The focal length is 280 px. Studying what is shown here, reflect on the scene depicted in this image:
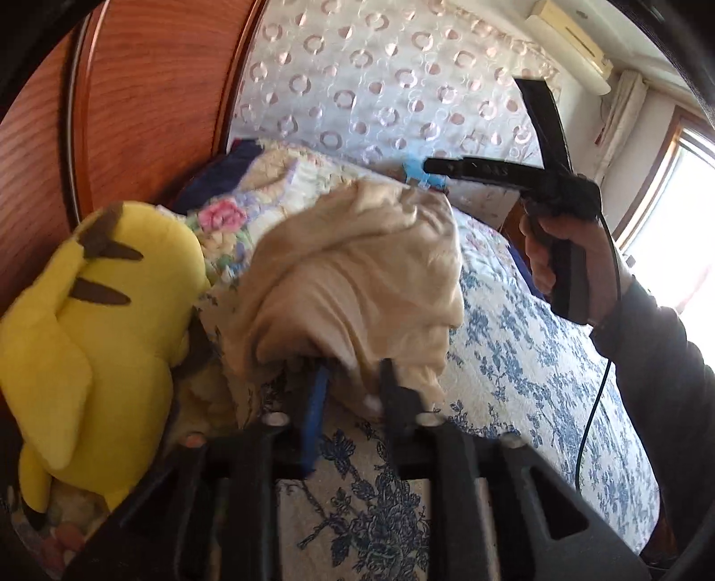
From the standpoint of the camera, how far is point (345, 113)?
1.52 meters

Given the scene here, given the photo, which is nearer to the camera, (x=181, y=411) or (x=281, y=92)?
(x=181, y=411)

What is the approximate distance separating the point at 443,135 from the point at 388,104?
0.44m

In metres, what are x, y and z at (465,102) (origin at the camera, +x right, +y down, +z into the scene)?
(0.747, -1.318, 1.410)

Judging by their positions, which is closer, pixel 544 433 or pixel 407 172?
pixel 544 433

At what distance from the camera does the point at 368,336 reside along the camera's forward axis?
12.2 centimetres

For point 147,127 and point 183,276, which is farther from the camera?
point 147,127

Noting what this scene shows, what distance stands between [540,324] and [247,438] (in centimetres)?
35.3

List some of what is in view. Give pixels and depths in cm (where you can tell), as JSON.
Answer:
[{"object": "yellow plush toy", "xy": [89, 322]}, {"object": "beige garment", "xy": [357, 286], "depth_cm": 14.0}, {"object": "window", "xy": [679, 201]}, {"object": "blue floral quilt", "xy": [536, 380], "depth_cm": 21.7}]

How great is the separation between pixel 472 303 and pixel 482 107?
6.215 feet

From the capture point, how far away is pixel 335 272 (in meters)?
0.14

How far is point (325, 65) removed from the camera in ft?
4.17

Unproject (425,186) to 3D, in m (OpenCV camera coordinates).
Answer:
(0.461, -0.731, 1.669)

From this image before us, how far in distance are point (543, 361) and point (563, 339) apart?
0.328ft

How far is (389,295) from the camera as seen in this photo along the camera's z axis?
0.470 feet

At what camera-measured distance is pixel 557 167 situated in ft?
0.48

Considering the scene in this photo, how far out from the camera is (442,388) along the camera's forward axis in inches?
6.92

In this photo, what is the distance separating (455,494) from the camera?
47 mm
